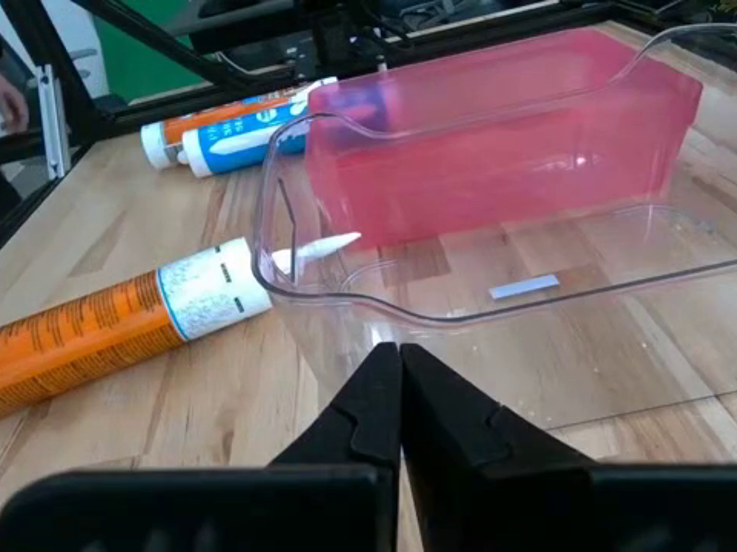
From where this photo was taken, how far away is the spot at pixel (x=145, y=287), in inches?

approximately 11 inches

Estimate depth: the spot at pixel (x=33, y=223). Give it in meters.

approximately 0.50 meters

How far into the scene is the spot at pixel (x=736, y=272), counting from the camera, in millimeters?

approximately 268 millimeters

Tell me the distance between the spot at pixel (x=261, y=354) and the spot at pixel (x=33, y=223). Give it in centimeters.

approximately 37 centimeters

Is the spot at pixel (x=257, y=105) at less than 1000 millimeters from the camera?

yes

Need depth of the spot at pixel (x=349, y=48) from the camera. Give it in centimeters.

approximately 67 centimeters

